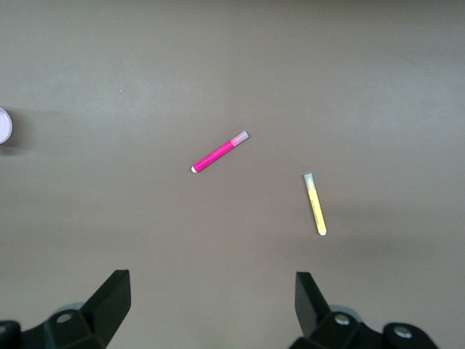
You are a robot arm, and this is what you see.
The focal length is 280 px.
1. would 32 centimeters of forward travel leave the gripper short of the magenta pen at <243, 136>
yes
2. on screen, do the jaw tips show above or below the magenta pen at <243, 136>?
below
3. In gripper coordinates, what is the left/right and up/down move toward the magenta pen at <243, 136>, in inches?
right: 1.3 inches, up: 3.6 inches
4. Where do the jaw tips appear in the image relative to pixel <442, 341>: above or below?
above
